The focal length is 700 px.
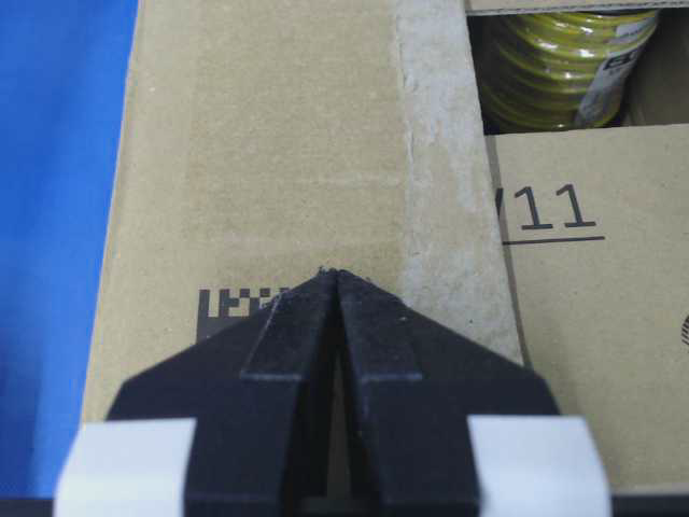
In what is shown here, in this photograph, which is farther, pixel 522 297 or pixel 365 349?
pixel 522 297

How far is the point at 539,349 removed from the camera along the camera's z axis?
16.2 centimetres

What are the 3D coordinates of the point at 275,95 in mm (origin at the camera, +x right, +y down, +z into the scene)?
(-18, -47, 188)

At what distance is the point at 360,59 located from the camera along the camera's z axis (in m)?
0.194

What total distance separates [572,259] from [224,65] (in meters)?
0.107

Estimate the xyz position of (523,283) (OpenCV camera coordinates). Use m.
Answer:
(0.044, 0.004, 0.169)

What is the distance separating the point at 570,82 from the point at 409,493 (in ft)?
1.008

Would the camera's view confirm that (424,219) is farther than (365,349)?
Yes

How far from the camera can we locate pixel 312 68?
0.631 ft

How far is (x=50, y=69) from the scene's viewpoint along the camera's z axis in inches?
13.23

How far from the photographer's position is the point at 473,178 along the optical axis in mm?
175

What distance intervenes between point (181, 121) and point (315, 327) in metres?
0.091

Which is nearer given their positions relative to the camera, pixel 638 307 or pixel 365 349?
pixel 365 349

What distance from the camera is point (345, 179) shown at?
175 millimetres

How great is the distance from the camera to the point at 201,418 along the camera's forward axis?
0.281 feet

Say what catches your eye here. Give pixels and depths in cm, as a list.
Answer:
- yellow roll (565,55): 32.3 cm
- printed code (231,302): 16.0 cm

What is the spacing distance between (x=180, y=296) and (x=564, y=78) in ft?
0.816

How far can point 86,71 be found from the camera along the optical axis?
13.25 inches
